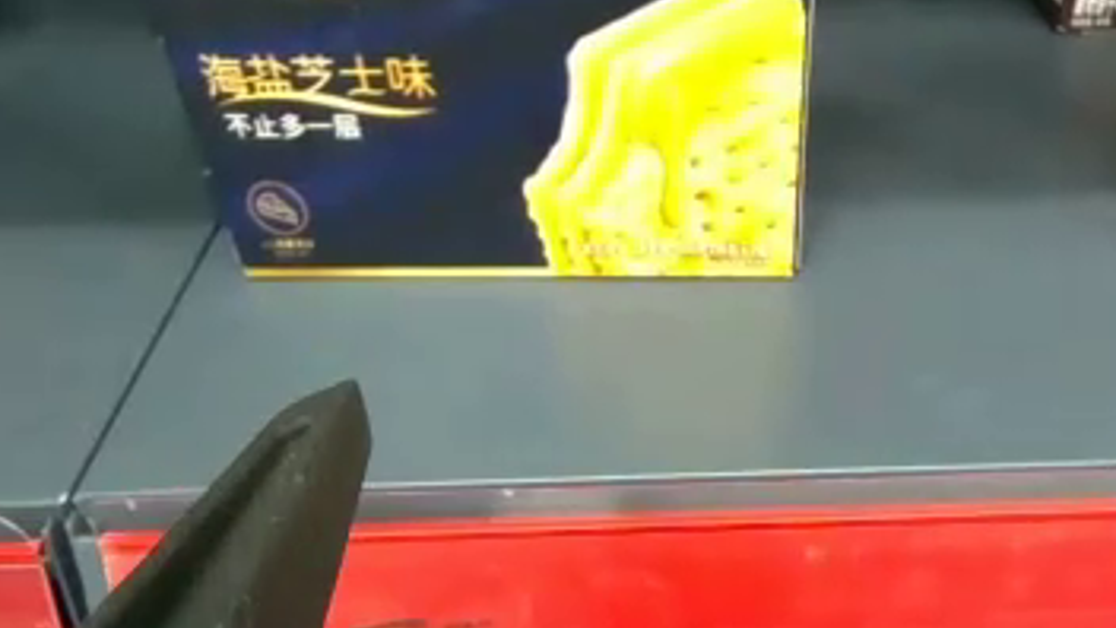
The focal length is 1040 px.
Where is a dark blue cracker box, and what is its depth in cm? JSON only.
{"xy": [496, 74], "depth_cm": 25.5}
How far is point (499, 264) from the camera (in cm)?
29.0
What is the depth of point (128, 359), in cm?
27.0
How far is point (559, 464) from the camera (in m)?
0.238
